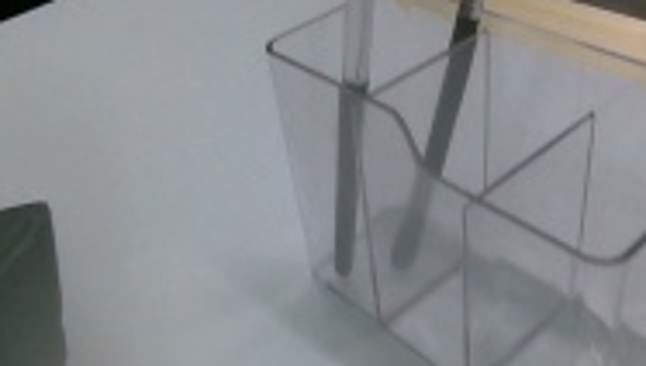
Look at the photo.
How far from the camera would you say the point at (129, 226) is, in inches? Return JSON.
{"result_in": 13.2}
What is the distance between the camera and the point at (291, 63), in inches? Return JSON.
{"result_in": 9.0}
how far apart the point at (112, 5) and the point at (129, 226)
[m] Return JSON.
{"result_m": 0.261}
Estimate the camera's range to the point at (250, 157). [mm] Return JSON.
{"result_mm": 367}
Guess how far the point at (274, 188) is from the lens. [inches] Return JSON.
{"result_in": 13.6}
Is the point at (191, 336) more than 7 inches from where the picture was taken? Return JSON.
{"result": true}
